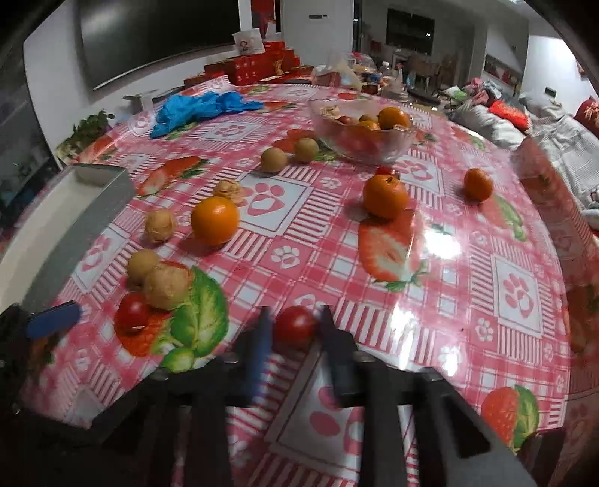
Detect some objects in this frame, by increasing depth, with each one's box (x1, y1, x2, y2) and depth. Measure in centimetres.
1. orange tangerine: [191, 196, 240, 246], 14.4 cm
2. orange tangerine: [363, 175, 409, 219], 16.1 cm
3. orange tangerine: [464, 168, 493, 202], 18.5 cm
4. clear glass bowl: [308, 99, 417, 166], 20.3 cm
5. orange tangerine: [378, 107, 411, 130], 21.7 cm
6. orange tangerine: [358, 120, 380, 130], 21.8 cm
7. blue glove: [150, 92, 263, 139], 31.6 cm

